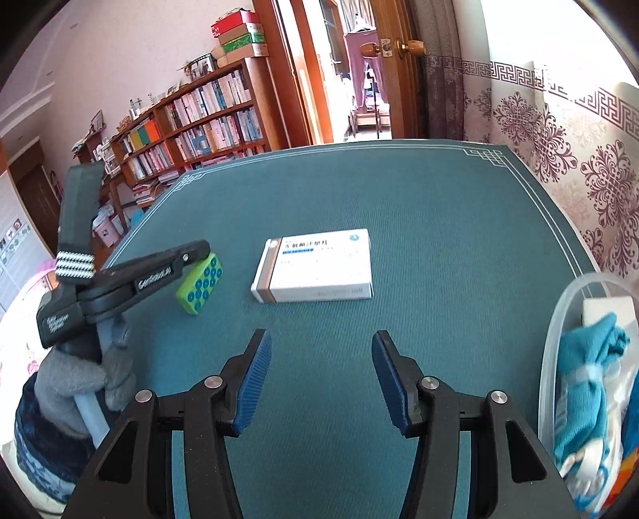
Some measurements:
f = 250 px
- Which is nearer to us in this shot, the spot at [332, 300] or the spot at [292, 422]?
- the spot at [292, 422]
- What distance is there between the spot at [167, 268] and the spot at [223, 330]?
- approximately 7.5 centimetres
- From this vantage point, how far off is the spot at [334, 218]?
- approximately 27.8 centimetres
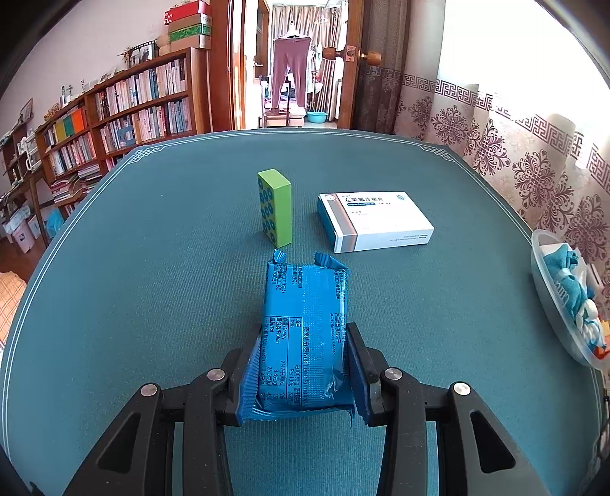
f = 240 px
- Which is nearer to us in this shot, the green tile block seen at [276, 208] or the spot at [293, 119]?
- the green tile block seen at [276, 208]
- What distance is there between the teal table mat seen at [153, 267] and the blue snack packet seen at [305, 324]?
- approximately 15.5 centimetres
- From this vantage point, how far off is the blue snack packet seen at [305, 324]?
- approximately 10.8 centimetres
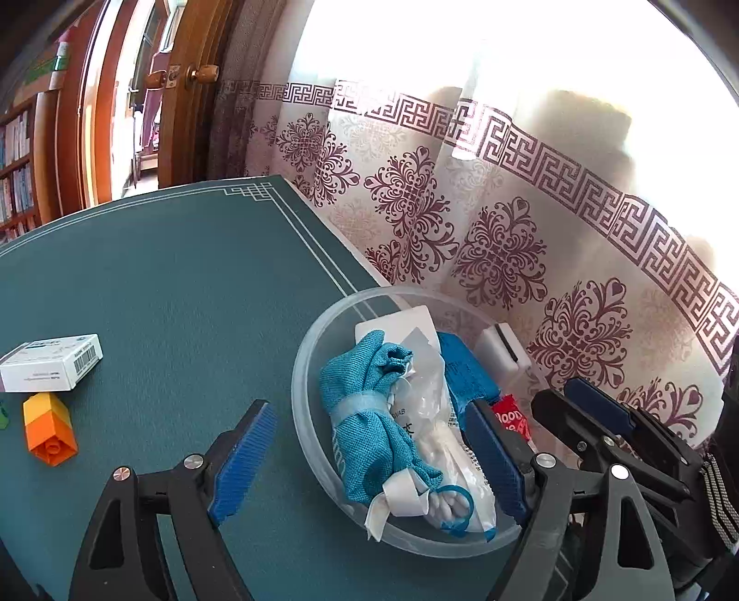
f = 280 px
- Which is nearer to us in this shot, the spot at [323, 193] or the pouch seen at [370, 416]?
- the pouch seen at [370, 416]
- What distance is there between the bowl seen at [305, 370] and the pouch seen at [370, 416]?
- approximately 5.6 centimetres
- From this vantage point, how far off is the bowl seen at [305, 370]?
- approximately 17.1 centimetres
